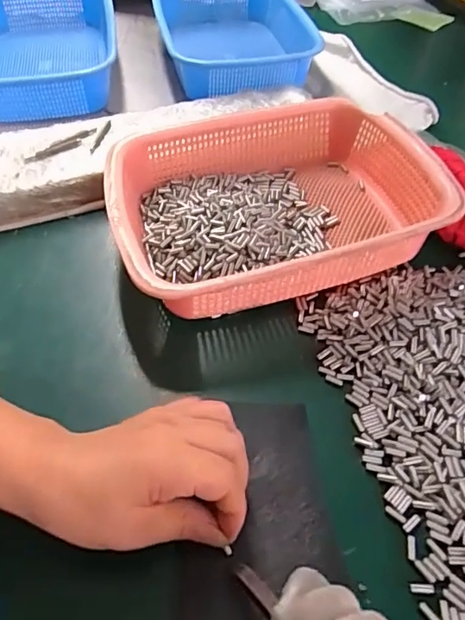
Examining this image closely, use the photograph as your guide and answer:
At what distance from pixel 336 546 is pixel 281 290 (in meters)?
0.184

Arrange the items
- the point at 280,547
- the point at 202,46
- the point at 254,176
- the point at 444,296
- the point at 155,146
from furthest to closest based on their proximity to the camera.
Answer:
1. the point at 202,46
2. the point at 254,176
3. the point at 155,146
4. the point at 444,296
5. the point at 280,547

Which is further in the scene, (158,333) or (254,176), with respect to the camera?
(254,176)

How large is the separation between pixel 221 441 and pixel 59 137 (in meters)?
0.379

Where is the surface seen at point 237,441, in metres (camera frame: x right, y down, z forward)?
(0.003, 0.079, 0.330)

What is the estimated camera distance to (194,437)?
1.042ft

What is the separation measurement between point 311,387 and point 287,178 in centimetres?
24.5

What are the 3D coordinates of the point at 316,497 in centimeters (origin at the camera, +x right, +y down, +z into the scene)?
(5.5, 12.0, 35.7)

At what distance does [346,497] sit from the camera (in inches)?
14.07

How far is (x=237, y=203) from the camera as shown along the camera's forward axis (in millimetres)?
474

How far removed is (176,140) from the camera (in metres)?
0.488

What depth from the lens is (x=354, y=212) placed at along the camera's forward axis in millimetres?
511

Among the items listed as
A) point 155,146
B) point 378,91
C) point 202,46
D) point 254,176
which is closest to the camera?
point 155,146

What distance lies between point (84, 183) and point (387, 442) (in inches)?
14.19

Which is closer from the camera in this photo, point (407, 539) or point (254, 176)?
point (407, 539)

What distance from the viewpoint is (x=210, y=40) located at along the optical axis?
29.82 inches

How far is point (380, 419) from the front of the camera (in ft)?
1.266

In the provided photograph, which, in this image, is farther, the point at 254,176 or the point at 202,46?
the point at 202,46

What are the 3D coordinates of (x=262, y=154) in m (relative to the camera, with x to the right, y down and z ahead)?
(0.033, -0.174, 0.533)

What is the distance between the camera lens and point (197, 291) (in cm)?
36.5

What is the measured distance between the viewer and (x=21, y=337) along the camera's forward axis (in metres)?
0.420

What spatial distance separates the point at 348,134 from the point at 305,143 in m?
0.048

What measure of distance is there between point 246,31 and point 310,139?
0.361 m
